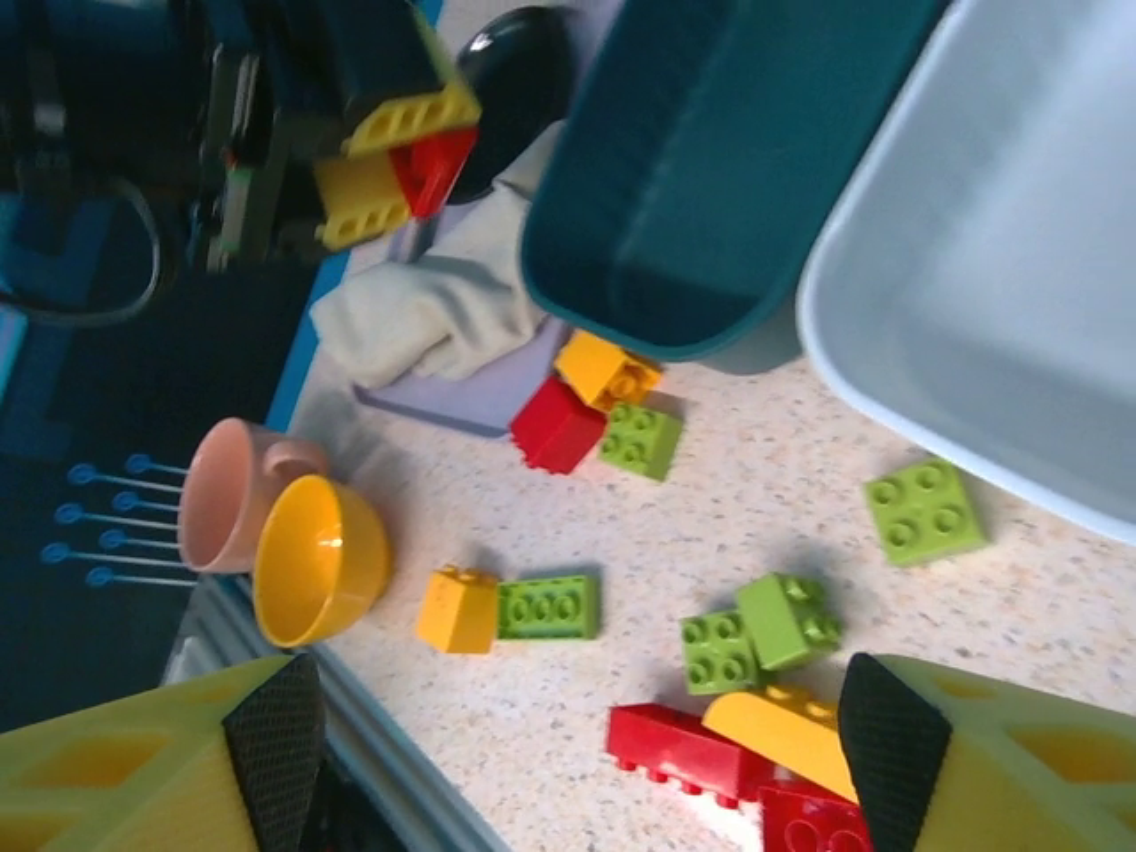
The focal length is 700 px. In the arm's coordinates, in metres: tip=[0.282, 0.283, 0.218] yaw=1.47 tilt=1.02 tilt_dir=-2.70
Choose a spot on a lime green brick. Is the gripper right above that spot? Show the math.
Lime green brick: at (790, 629)
Spot straight below the gripper: (966, 688)
Error right in the image ~ -0.048 m
Error up in the image ~ 0.021 m
Image right, in the arm's axes = (cos(yaw), sin(yaw)) = (cos(1.47), sin(1.47)) = (0.101, 0.995)
Image up, in the arm's axes = (-sin(yaw), cos(yaw)) = (-0.995, 0.101)
Move = error right * image right + error up * image up = -0.048 * (0.101, 0.995) + 0.021 * (-0.995, 0.101) = (-0.026, -0.046) m
Target = tip + move = (0.282, 0.283) + (-0.026, -0.046) = (0.256, 0.237) m
Distance to move = sqrt((-0.026)**2 + (-0.046)**2) = 0.053 m
Lined up (within 0.02 m)? 0.053 >= 0.02, so no
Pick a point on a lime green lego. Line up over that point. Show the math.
Lime green lego: at (920, 506)
Spot straight below the gripper: (966, 688)
Error right in the image ~ 0.001 m
Error up in the image ~ 0.061 m
Image right, in the arm's axes = (cos(yaw), sin(yaw)) = (cos(1.47), sin(1.47)) = (0.101, 0.995)
Image up, in the arm's axes = (-sin(yaw), cos(yaw)) = (-0.995, 0.101)
Move = error right * image right + error up * image up = 0.001 * (0.101, 0.995) + 0.061 * (-0.995, 0.101) = (-0.061, 0.007) m
Target = tip + move = (0.282, 0.283) + (-0.061, 0.007) = (0.221, 0.290) m
Distance to move = sqrt((-0.061)**2 + 0.007**2) = 0.061 m
Lined up before the move (within 0.02 m)? 0.061 >= 0.02, so no
